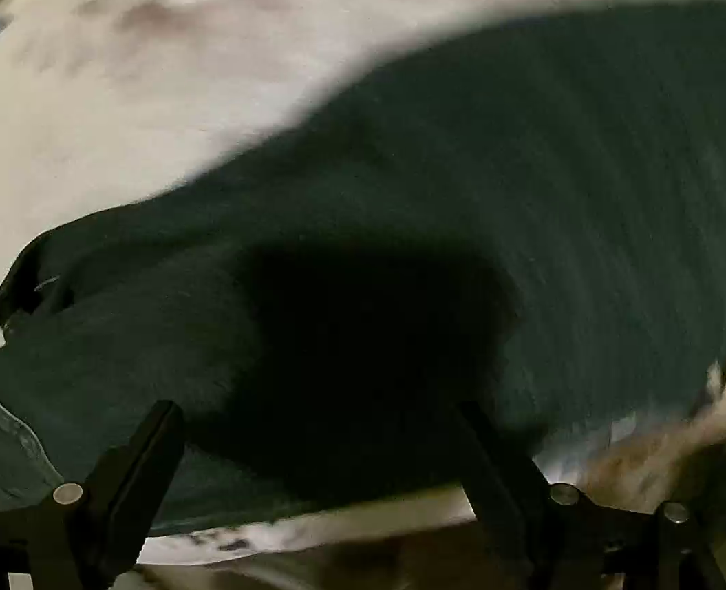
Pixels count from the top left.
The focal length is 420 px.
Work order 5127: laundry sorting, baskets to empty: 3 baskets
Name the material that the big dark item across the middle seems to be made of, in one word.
Fabric

How far into the scene is the pants at pixel [454, 241], counting from the camera (mm)? A rough figure will do.
roughly 153 mm

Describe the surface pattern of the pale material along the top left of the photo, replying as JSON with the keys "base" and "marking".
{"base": "cream", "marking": "blurry brownish patches"}

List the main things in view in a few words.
Dark garment, pale surface, black gripper fingers

How far back from the point at [85, 504] is the point at [557, 191] along the optical axis (mm)? A rough figure will do.
roughly 78 mm

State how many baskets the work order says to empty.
3 baskets

